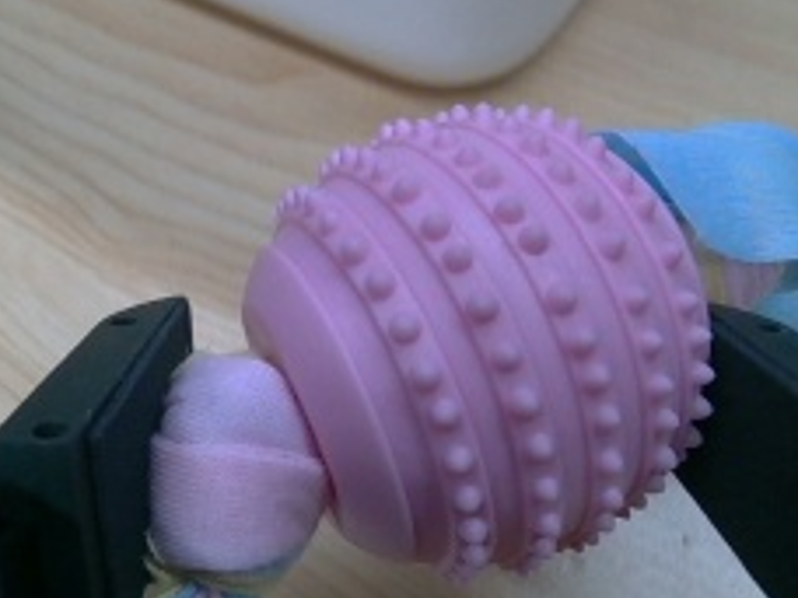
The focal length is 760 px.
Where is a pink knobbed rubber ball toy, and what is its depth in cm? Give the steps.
Pixel: (481, 316)
Endpoints: (311, 419), (683, 240)
Span in pixels = √((683 − 311)² + (419 − 240)²) = 413 px
True span ≈ 4.2 cm
Depth = focal length × true span ÷ span in pixels = 760 × 4.2 ÷ 413 = 7.7 cm
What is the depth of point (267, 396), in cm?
8.0
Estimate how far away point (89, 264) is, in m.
0.186
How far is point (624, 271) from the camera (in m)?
0.075
